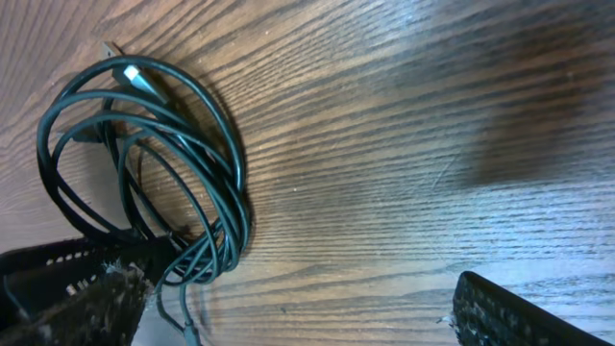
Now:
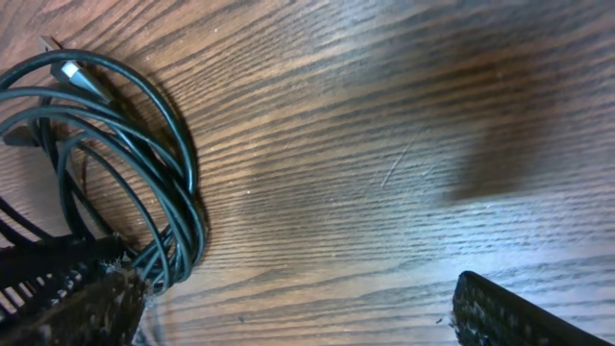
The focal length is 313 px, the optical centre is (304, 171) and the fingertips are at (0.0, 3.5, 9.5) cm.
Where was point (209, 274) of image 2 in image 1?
[254, 266]
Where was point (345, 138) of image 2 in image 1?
[395, 139]
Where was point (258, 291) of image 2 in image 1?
[302, 284]
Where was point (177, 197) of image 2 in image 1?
[226, 192]
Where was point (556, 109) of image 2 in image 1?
out of view
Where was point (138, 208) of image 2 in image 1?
[191, 201]
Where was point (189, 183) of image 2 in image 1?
[237, 180]
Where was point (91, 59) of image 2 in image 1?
[148, 63]
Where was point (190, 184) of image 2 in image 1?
[238, 180]
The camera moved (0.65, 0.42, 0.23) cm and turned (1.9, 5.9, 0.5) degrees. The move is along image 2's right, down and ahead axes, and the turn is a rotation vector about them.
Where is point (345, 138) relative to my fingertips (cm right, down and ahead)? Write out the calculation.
Same point in image 1: (395, 139)
Lens distortion: small
Corrected for the turn = (395, 139) rotated by (-1.9, -5.9, -0.5) degrees = (361, 149)
Disparity in x = 361 − 345 = 16 px
Pixels from centre = 361 − 304 = 57 px
Depth = (focal length × move right − pixels from centre × move ahead) ÷ disparity = (313 × 0.65 − 57 × 0.23) ÷ 16 = (203.45 − 13.11) ÷ 16 = 190.34 ÷ 16 = 11.9 cm
Right of the camera = (x − centre x) × depth ÷ focal length = (345 − 304) × 11.9 ÷ 313 = 1.6 cm
Down from the camera = (y − centre y) × depth ÷ focal length = (138 − 171) × 11.9 ÷ 313 = -1.3 cm
From the fingertips = (right, down, depth) − fingertips = (1.6, -1.3, 11.9) − (0.0, 3.5, 9.5) = (1.6, -4.8, 2.4) cm
Between the fingers? no
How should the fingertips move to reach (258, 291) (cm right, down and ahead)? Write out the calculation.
Same point in image 1: (302, 284)
Lens distortion: small
Corrected for the turn = (302, 284) rotated by (-1.9, -5.9, -0.5) degrees = (270, 297)
Disparity in x = 270 − 258 = 12 px
Pixels from centre = 270 − 304 = -34 px
Depth = (focal length × move right − pixels from centre × move ahead) ÷ disparity = (313 × 0.65 − (-34) × 0.23) ÷ 12 = (203.45 − (-7.82)) ÷ 12 = 211.27 ÷ 12 = 17.6 cm
Right of the camera = (x − centre x) × depth ÷ focal length = (258 − 304) × 17.6 ÷ 313 = -2.6 cm
Down from the camera = (y − centre y) × depth ÷ focal length = (291 − 171) × 17.6 ÷ 313 = 6.7 cm
From the fingertips = (right, down, depth) − fingertips = (-2.6, 6.7, 17.6) − (0.0, 3.5, 9.5) = (-2.6, 3.2, 8.1) cm
Between the fingers? no
